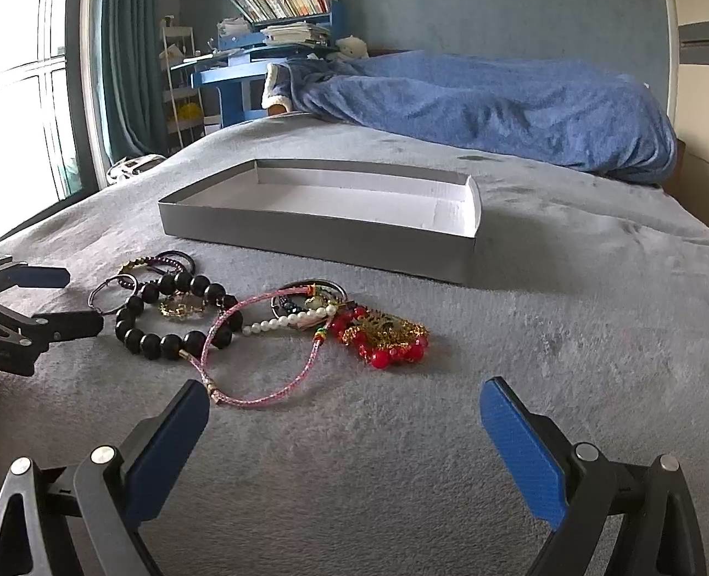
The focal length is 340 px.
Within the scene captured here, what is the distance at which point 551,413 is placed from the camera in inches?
5.46

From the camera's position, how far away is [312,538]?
93mm

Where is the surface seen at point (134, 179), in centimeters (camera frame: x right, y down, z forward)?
(-38.4, -19.3, 48.2)

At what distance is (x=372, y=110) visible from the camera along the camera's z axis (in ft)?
3.22

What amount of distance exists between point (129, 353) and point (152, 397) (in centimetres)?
4.4

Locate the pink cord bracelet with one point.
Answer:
(263, 348)

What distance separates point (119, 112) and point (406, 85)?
64.39 inches

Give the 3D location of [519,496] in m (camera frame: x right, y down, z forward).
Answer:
(0.067, 0.082, 0.104)

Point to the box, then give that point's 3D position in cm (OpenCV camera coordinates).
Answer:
(324, 230), at (-2.2, -4.2, 24.4)

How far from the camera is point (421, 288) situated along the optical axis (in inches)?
9.17

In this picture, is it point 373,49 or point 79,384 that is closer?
point 79,384

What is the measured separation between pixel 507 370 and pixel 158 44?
8.047 feet

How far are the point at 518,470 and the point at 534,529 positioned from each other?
0.159 feet

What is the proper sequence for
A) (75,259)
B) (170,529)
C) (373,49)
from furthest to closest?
(373,49) > (75,259) > (170,529)

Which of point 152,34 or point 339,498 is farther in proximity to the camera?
point 152,34

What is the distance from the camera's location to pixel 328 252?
0.837 feet

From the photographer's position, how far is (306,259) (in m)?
0.26

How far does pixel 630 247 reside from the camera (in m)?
0.32

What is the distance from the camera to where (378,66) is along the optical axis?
116.9 centimetres
